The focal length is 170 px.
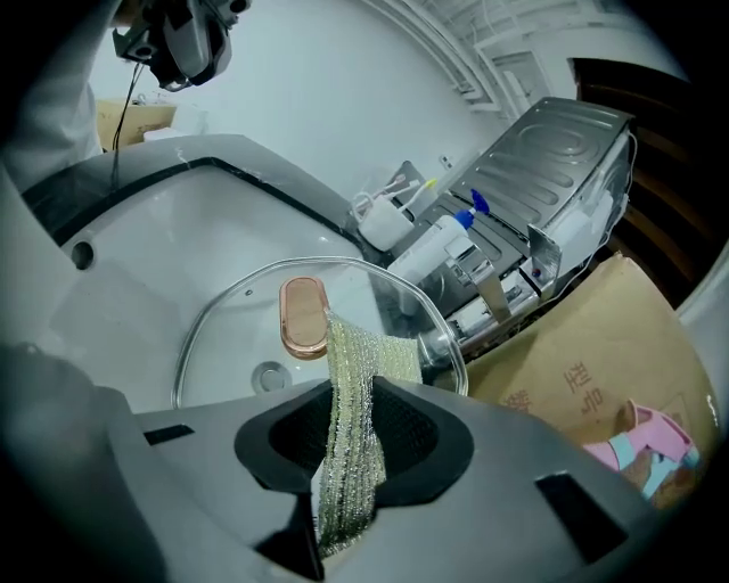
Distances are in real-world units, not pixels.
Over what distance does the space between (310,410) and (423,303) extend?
19.5cm

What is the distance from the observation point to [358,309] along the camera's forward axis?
0.234 meters

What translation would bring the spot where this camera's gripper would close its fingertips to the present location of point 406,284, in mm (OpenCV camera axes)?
(70, -63, 138)

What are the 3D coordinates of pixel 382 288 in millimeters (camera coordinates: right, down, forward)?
(31, -4, 266)

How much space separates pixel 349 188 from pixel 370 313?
79.23 inches

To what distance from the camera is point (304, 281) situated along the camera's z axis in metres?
0.140

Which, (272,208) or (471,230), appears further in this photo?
(471,230)

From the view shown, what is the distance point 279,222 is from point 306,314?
0.221 m

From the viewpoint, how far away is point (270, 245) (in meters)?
0.260

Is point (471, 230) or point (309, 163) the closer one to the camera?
point (471, 230)

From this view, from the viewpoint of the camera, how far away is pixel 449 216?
0.247 meters

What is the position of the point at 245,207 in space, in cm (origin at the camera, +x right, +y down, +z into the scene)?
(-18.7, -13.4, 22.8)

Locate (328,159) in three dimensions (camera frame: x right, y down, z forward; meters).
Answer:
(-0.363, -1.410, 1.567)

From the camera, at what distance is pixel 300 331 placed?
105mm

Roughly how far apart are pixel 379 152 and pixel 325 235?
6.378 feet

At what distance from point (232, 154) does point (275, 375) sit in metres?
0.379

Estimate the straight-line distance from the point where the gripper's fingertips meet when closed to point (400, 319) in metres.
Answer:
0.149

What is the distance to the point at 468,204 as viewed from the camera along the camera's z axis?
588 mm

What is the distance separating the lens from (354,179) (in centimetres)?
175.9

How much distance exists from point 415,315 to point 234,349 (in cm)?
26.2

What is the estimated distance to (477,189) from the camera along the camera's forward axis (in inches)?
21.93

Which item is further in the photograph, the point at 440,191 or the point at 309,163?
the point at 440,191

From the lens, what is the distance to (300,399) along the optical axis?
7.3cm

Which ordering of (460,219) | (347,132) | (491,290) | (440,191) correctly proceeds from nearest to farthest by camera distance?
(491,290) → (460,219) → (347,132) → (440,191)

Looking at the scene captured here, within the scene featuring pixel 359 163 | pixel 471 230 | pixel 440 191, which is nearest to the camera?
pixel 471 230

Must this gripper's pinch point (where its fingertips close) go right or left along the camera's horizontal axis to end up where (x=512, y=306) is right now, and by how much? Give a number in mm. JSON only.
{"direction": "right", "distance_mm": 167}

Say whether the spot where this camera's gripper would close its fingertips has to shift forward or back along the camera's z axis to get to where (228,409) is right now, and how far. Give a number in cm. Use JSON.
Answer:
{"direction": "back", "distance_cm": 5.6}
